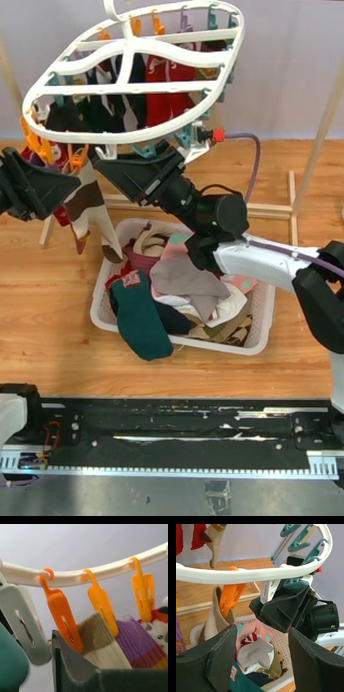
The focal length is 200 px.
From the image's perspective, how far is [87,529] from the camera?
600mm

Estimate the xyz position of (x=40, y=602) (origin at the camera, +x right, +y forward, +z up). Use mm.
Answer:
(-136, 627, 17)

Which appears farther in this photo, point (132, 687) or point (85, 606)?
point (85, 606)

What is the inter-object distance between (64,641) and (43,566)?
21.01 inches

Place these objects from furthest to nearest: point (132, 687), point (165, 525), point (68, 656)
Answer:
point (165, 525)
point (68, 656)
point (132, 687)

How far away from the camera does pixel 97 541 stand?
60.1 centimetres

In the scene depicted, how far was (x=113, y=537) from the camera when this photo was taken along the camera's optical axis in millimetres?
597

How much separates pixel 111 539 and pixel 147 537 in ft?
0.308

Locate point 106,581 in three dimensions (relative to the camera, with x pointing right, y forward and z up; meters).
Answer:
(0.062, 0.612, 0.078)

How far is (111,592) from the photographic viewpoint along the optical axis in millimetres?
612

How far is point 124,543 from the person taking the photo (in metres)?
0.597

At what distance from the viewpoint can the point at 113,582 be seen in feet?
2.002

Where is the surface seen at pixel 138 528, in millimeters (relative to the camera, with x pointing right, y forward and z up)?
(147, 591, 220)

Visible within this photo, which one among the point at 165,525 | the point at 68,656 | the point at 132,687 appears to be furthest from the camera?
the point at 165,525

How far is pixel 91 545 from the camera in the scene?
603 mm

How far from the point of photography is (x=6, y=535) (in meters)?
0.622

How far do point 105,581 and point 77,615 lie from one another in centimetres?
12.8

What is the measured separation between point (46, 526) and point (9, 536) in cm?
12.4

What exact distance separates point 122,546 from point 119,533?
0.038m

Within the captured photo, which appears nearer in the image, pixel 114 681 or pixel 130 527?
pixel 114 681

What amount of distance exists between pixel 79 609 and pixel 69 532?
0.760 ft

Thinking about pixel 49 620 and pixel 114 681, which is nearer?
pixel 114 681

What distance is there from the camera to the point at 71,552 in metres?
0.609
